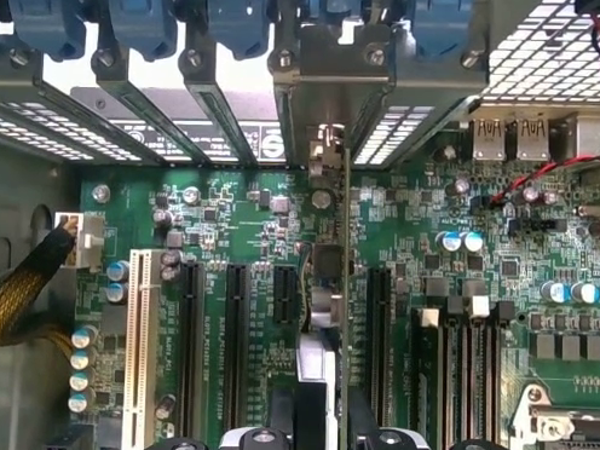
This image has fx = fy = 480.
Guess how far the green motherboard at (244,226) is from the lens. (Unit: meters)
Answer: around 0.214 m
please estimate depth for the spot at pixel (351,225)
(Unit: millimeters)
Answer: around 214 mm
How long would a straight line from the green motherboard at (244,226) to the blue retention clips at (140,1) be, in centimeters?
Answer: around 13.2 cm
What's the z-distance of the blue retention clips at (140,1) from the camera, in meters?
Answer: around 0.091 m
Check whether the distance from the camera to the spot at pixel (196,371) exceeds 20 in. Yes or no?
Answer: no
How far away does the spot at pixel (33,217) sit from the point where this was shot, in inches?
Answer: around 7.5 in
